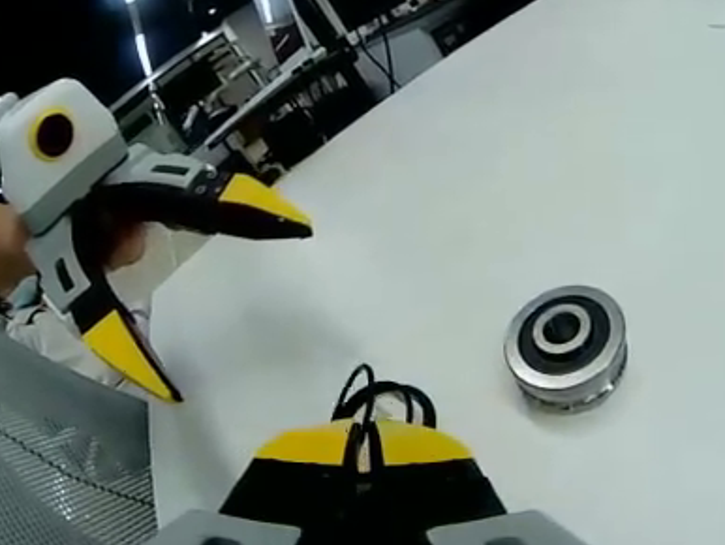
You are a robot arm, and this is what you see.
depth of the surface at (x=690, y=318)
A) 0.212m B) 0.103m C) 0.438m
B
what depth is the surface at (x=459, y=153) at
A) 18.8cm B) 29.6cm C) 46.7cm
B
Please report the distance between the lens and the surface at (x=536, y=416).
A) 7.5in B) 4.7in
B
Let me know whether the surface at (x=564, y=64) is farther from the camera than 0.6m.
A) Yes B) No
B
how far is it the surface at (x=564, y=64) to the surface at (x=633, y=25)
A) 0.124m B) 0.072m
A
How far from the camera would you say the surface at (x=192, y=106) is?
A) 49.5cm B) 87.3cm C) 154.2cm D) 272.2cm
D
